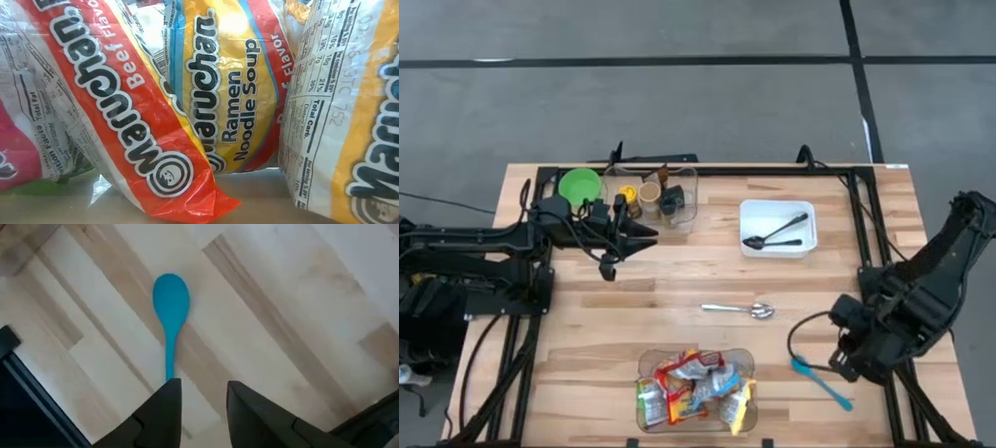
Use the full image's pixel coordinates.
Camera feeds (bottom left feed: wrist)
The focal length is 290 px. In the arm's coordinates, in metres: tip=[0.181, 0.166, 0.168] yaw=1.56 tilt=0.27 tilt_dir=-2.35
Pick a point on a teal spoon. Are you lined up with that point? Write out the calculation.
Teal spoon: pixel (170, 314)
Spot straight below the gripper: (226, 330)
Offset right in the picture ≈ -0.053 m
Offset up in the picture ≈ 0.015 m
Picture right, in the arm's axes = (cos(yaw), sin(yaw)) = (cos(1.56), sin(1.56)) = (0.011, 1.000)
Picture up, in the arm's axes = (-sin(yaw), cos(yaw)) = (-1.000, 0.011)
Move = offset right * picture right + offset up * picture up = -0.053 * (0.011, 1.000) + 0.015 * (-1.000, 0.011) = (-0.016, -0.053) m
Goal = tip + move = (0.181, 0.166) + (-0.016, -0.053) = (0.165, 0.113) m
Distance to move = sqrt((-0.016)^2 + (-0.053)^2) = 0.055 m
Lined up (within 0.02 m)? 0.055 >= 0.02, so no
